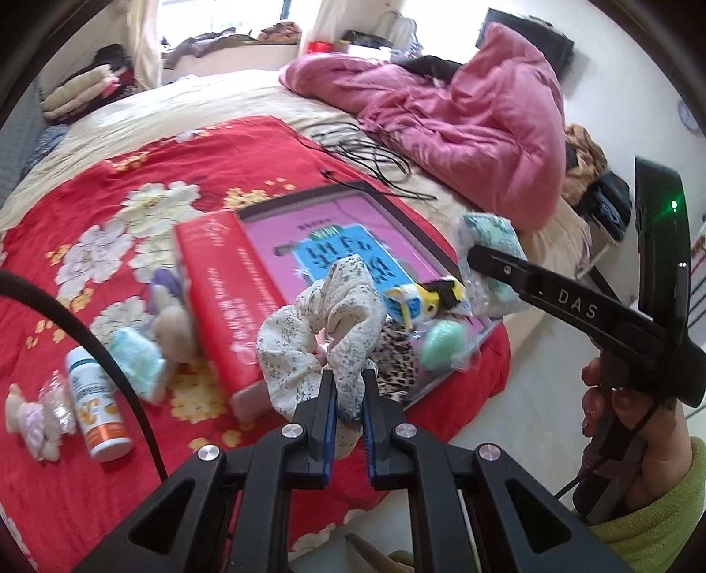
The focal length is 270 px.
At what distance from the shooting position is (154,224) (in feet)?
1.041

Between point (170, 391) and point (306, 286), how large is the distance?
18.9cm

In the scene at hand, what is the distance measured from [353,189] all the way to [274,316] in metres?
0.342

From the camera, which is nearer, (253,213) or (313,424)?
(313,424)

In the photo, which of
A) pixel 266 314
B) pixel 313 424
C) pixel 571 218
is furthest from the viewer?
pixel 571 218

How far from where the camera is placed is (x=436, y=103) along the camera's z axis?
527 millimetres

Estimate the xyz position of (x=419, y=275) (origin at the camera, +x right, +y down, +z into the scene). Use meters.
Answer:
(0.093, -0.045, 0.355)

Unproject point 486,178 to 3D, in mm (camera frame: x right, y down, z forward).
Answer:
(271, -260, 448)

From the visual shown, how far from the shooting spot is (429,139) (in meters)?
0.514

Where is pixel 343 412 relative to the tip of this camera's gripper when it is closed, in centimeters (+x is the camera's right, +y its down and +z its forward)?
(-0.3, 0.9, -2.2)

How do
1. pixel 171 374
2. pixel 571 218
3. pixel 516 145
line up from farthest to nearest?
pixel 571 218 → pixel 516 145 → pixel 171 374

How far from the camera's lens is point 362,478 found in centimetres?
21.1

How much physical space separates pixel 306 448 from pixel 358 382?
42mm

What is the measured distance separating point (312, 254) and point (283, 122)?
19.74 inches

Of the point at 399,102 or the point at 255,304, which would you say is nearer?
the point at 255,304

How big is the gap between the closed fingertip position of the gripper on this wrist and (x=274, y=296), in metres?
0.102

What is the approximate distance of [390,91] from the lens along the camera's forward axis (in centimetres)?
61.2

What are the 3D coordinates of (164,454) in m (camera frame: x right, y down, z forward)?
(-0.166, 0.131, 0.174)

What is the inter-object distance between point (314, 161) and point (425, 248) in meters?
0.298

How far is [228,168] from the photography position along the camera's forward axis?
424 mm

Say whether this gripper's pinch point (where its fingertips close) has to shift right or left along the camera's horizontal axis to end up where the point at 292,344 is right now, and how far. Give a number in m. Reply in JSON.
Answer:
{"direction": "left", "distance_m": 0.028}

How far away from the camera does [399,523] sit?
556mm

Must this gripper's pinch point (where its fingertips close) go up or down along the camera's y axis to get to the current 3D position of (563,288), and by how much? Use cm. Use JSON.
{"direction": "up", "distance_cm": 4.4}

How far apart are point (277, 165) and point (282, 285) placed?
0.972 ft

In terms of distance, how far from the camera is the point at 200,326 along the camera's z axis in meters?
0.177

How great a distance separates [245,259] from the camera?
0.699 feet

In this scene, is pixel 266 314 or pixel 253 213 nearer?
pixel 266 314
